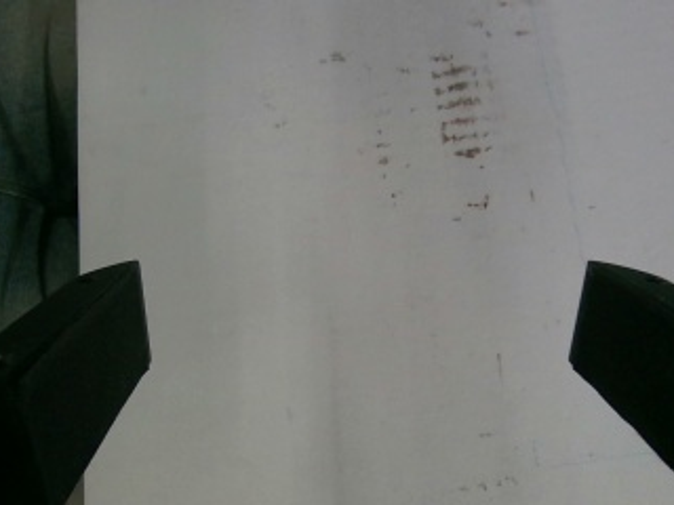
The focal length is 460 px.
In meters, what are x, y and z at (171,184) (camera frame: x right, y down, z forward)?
(-0.100, -0.041, 0.271)

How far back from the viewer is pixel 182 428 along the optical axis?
0.250 m

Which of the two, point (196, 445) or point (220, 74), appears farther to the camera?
point (220, 74)

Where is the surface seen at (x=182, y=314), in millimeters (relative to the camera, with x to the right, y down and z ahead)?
(-89, 36, 259)

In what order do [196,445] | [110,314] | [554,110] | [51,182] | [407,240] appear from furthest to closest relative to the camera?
[51,182] → [554,110] → [407,240] → [196,445] → [110,314]

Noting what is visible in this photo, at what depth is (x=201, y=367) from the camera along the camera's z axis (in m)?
0.256

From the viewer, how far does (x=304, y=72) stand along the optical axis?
0.291 metres

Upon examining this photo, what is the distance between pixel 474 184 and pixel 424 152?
0.037 meters

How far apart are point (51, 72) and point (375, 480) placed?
0.411m

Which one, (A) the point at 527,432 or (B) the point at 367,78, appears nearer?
(A) the point at 527,432

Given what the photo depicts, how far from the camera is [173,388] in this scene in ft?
0.829

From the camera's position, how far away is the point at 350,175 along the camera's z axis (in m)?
0.283

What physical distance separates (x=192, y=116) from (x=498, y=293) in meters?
0.216

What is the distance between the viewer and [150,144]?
27.4 centimetres

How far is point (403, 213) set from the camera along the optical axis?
28.2cm

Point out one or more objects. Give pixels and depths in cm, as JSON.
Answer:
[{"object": "smudges", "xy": [456, 104], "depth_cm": 29.7}, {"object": "white sheet", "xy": [314, 316], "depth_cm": 26.7}]

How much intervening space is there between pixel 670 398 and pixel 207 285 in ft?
0.747

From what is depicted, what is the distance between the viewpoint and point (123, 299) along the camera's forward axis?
0.273 ft
